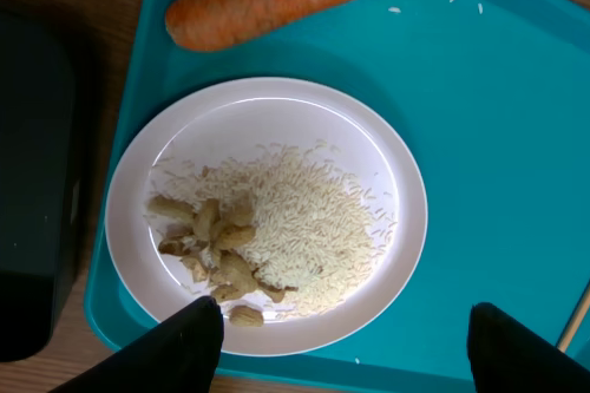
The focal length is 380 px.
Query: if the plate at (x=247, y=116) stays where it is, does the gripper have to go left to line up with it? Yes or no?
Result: yes
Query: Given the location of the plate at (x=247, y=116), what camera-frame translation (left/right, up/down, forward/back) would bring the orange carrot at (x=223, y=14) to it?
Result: right: 0.0 cm, down: 3.9 cm, forward: 4.1 cm
